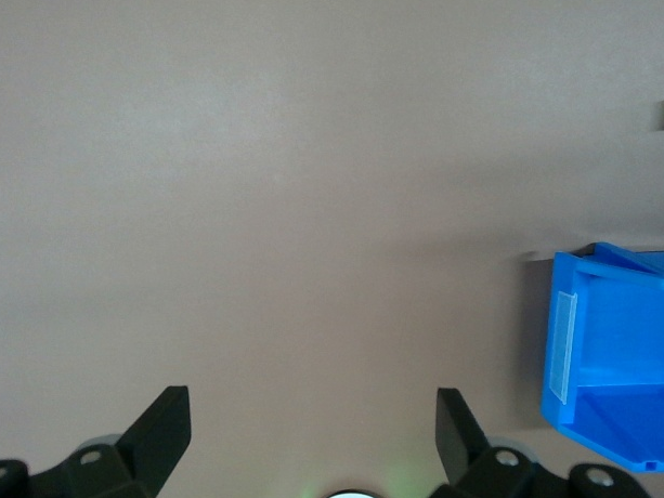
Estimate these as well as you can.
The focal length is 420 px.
distance from camera to pixel [445, 209]: 22.7 in
estimated depth of pixel [83, 63]: 21.8 in
line length pixel [445, 209] to the blue bin located at [619, 362]: 14.1 in
more remote of pixel [549, 466] and pixel [532, 23]: Pixel [549, 466]
pixel [549, 466] ↔ pixel [83, 63] distance: 35.2 in
depth to the blue bin located at [619, 362]: 24.2 in
depth reading for pixel [590, 401]: 23.9 in
